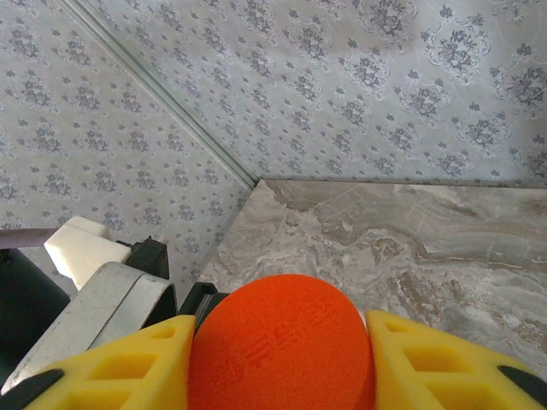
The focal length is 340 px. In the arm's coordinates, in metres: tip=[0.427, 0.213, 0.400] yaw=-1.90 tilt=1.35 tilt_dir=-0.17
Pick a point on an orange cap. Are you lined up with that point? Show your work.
Orange cap: pixel (284, 345)
Where the gripper would land if lowered vertically: (278, 331)
Gap right in the picture ≈ 0.004 m
Gap up in the picture ≈ -0.007 m
Picture right, in the arm's axes = (cos(yaw), sin(yaw)) = (cos(-1.90), sin(-1.90)) = (-0.323, -0.946)
Picture up, in the arm's axes = (-sin(yaw), cos(yaw)) = (0.946, -0.323)
Move = gap right · picture right + gap up · picture up = 0.004 · (-0.323, -0.946) + (-0.007) · (0.946, -0.323) = (-0.008, -0.002) m
New position = tip + move = (0.427, 0.213) + (-0.008, -0.002) = (0.419, 0.211) m
Distance to move = √((-0.008)² + (-0.002)²) = 0.008 m
Lined up (within 0.02 m)? 0.008 < 0.02, so yes
